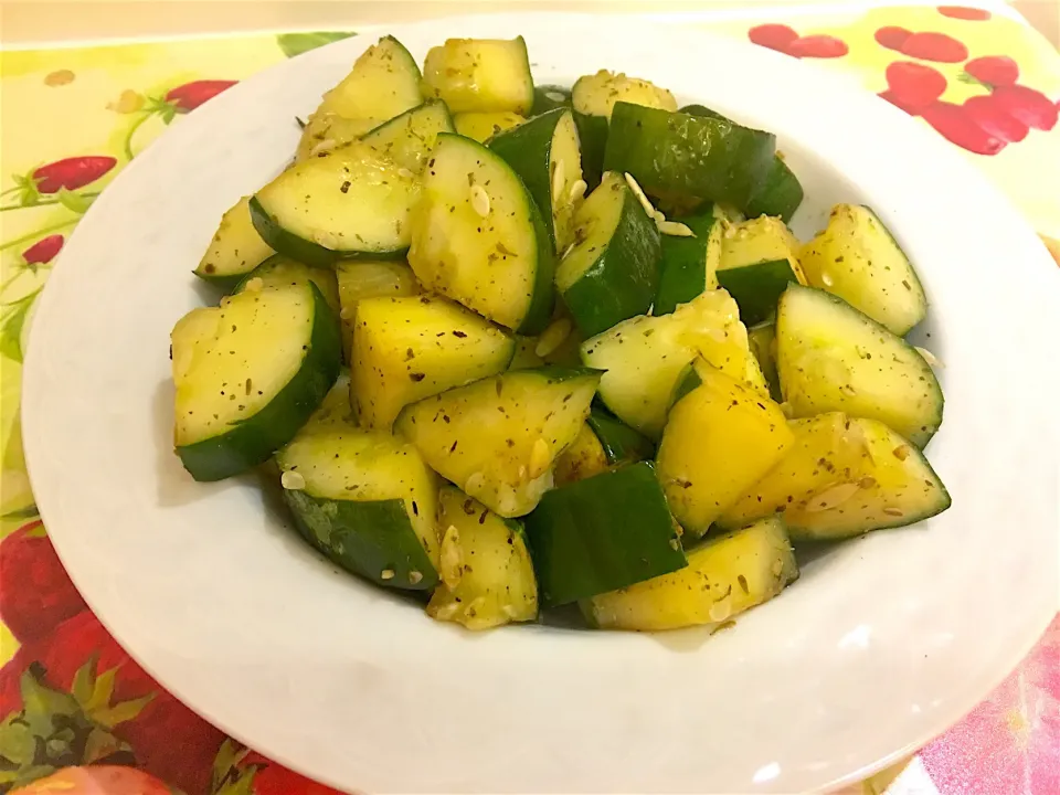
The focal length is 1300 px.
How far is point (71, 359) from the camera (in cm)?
27.5
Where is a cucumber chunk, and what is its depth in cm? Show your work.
Location: (844, 480)
Opposite edges: (718, 520), (934, 474)
Span in pixels = sqrt((934 - 718)**2 + (520 - 474)**2) = 221 px
Actual span ~ 4.4 cm
Depth = focal length * actual span / span in pixels = 1300 * 4.4 / 221 = 25.9 cm
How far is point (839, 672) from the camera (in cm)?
24.4
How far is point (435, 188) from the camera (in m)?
0.271
